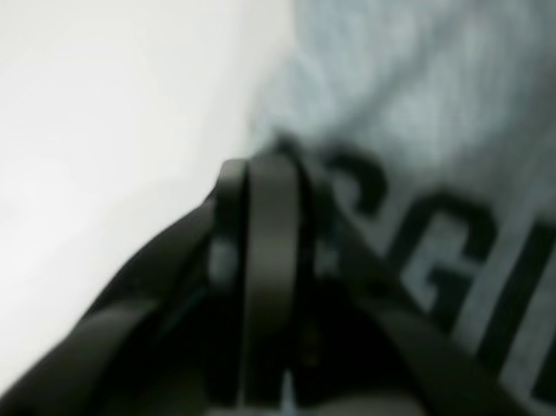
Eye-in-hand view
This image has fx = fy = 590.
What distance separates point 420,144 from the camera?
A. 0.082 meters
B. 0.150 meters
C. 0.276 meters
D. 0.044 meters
B.

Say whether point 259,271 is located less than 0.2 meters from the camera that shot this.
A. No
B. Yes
B.

